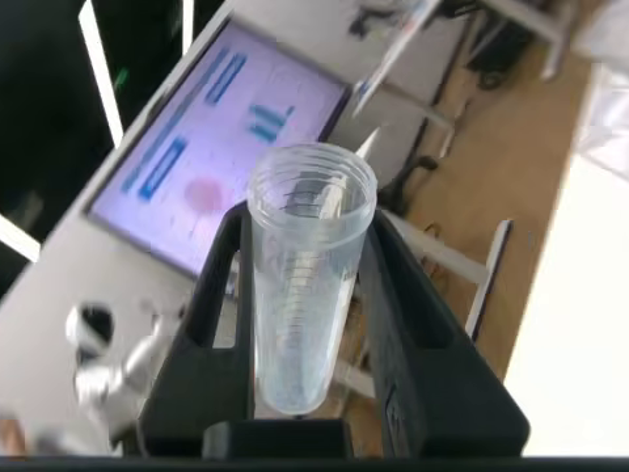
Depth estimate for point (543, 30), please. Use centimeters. 227
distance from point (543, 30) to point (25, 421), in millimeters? 3643
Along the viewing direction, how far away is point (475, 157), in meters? 2.59
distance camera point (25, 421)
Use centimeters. 239
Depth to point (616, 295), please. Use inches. 12
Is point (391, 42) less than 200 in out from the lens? Yes
